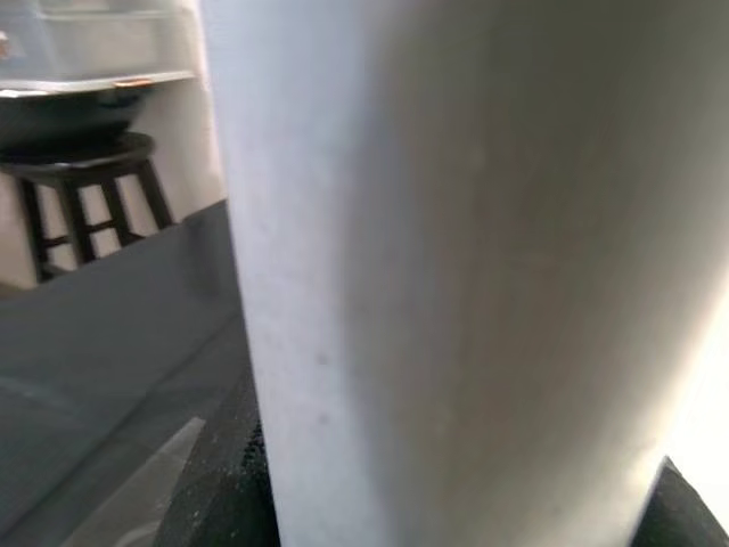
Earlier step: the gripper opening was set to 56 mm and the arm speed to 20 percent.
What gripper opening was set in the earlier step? 56 mm
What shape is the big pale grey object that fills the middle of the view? It has a smooth, rounded surface and narrows towards the bottom of the picture.
Is point (658, 66) less than 18 mm away from where the picture was taken? (yes/no) No.
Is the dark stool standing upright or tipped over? standing upright
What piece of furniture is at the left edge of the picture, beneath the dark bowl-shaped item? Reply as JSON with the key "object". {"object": "stool"}
